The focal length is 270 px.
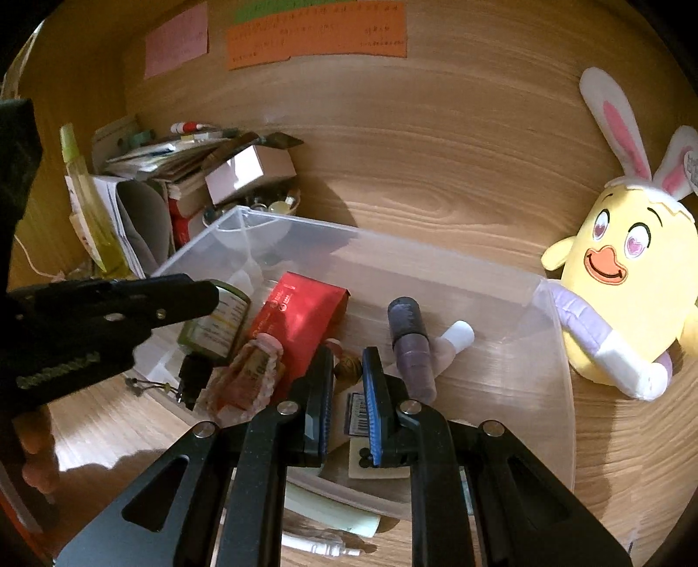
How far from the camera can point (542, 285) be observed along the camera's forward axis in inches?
6.02

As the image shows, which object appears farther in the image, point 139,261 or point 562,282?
point 139,261

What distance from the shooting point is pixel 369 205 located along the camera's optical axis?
290 millimetres

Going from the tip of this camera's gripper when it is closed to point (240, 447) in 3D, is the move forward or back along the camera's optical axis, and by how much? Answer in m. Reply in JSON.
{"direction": "back", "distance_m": 0.063}

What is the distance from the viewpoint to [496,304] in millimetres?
182

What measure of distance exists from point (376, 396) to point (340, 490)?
1.43 inches

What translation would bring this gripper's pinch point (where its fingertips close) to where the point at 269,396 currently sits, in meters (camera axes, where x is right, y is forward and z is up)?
(-0.048, 0.025, -0.030)

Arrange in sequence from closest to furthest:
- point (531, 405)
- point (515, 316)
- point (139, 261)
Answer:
point (531, 405)
point (515, 316)
point (139, 261)

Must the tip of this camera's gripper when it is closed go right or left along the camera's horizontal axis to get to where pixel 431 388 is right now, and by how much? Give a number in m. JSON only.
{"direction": "right", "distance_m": 0.049}

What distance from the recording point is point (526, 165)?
197mm

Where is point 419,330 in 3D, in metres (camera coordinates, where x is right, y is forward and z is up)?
(0.050, 0.173, -0.028)

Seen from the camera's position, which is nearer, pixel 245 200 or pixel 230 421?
pixel 230 421

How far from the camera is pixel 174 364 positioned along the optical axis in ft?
0.558

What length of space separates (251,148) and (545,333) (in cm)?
27.9

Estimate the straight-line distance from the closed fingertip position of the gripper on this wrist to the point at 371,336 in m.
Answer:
0.086

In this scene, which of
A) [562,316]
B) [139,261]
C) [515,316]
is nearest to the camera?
[562,316]

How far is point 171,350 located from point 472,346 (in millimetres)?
239

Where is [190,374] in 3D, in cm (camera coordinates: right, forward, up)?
(-10.4, 15.5, -5.8)

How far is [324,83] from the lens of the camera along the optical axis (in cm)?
21.3

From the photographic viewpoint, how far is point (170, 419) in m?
0.151

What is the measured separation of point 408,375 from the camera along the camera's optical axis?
0.492ft

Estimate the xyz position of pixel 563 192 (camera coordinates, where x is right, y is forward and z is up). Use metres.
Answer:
(0.225, 0.193, 0.099)

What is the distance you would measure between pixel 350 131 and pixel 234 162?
0.120 m

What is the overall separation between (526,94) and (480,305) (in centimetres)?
20.2

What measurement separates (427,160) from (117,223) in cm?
32.7

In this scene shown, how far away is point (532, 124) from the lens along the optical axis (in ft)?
0.553
